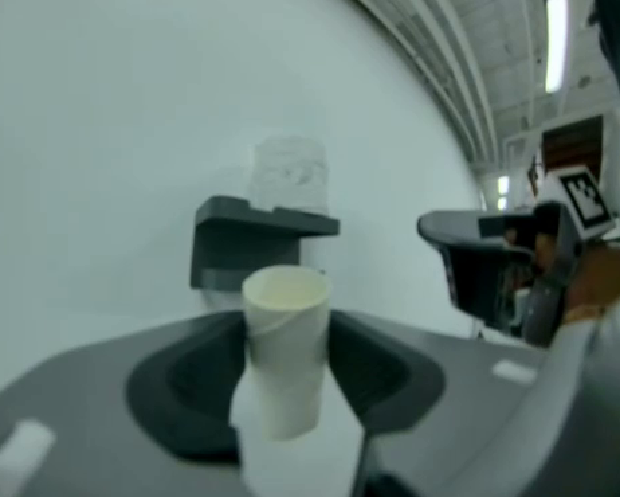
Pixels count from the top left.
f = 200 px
Which is the more faraway one, the roll at pixel x=290, y=175 or the holder at pixel x=244, y=238? Answer: Comparing the holder at pixel x=244, y=238 and the roll at pixel x=290, y=175, the more distant object is the holder.
How far is the roll at pixel x=290, y=175 from the holder at pixel x=244, y=238? Measure in m. A rough figure will do. Answer: Straight-line distance, the roll at pixel x=290, y=175 to the holder at pixel x=244, y=238: 0.11 metres.
Would point x=340, y=148 be farther from the viewpoint than point x=136, y=284? (yes/no) Answer: yes
